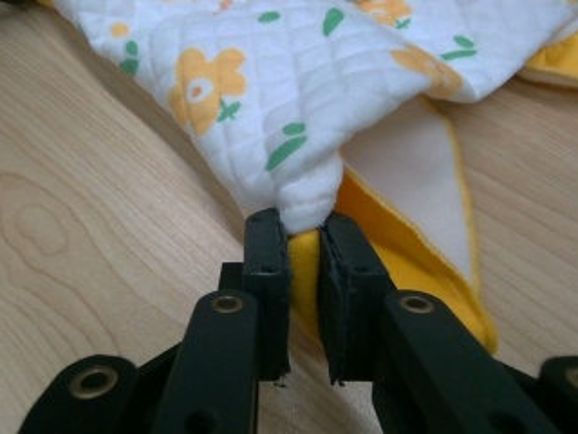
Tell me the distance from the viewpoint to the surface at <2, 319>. 11.3 cm
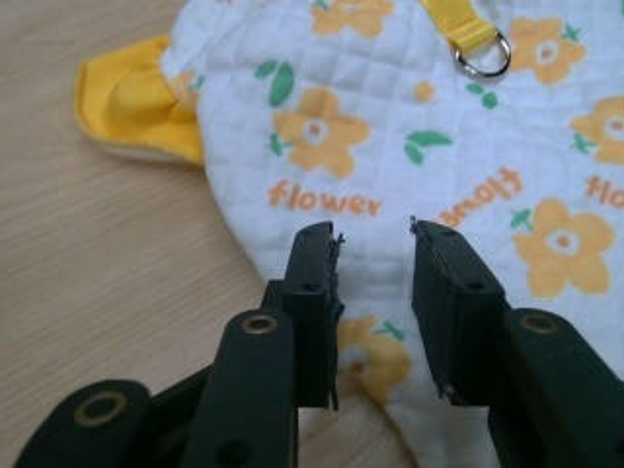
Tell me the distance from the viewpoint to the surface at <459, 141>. 11.7 cm
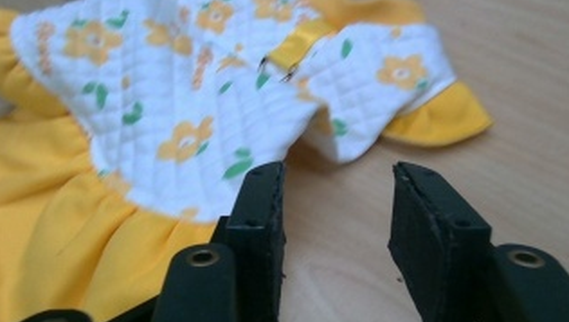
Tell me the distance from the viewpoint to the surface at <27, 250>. 17.5 cm
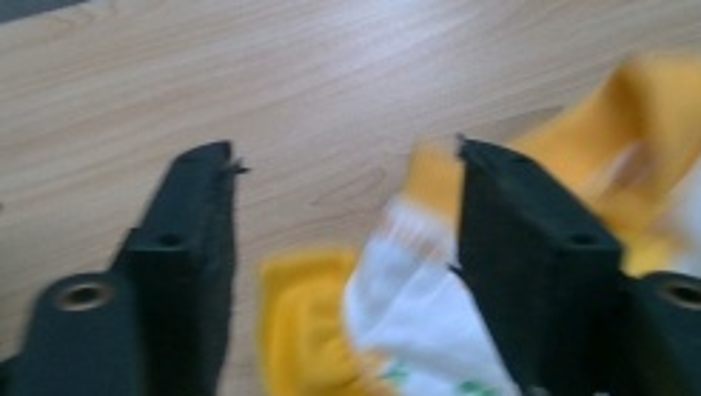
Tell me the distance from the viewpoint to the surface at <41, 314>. 6.2 cm
